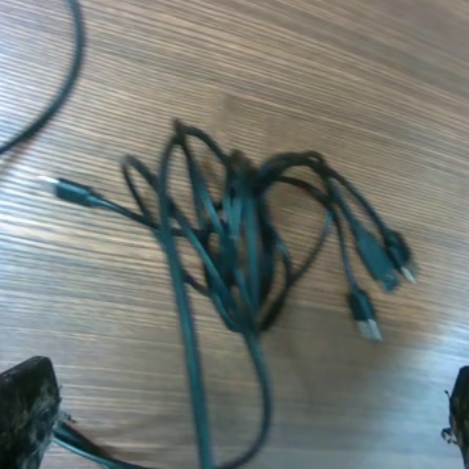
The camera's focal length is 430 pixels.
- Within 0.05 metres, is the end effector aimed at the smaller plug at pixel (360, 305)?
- no
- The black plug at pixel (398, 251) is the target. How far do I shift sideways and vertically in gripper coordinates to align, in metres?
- 0.084 metres right; 0.051 metres down
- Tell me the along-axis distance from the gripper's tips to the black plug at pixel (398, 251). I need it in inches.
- 6.2 inches
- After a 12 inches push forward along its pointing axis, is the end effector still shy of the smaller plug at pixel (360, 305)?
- no
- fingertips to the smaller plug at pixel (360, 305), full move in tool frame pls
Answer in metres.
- 0.059 metres right; 0.075 metres down; 0.135 metres forward
